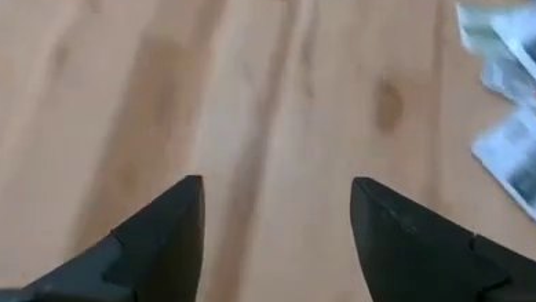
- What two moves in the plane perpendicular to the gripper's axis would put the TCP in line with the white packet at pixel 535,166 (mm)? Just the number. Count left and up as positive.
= -158, -54
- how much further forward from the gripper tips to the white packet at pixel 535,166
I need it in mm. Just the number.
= 135
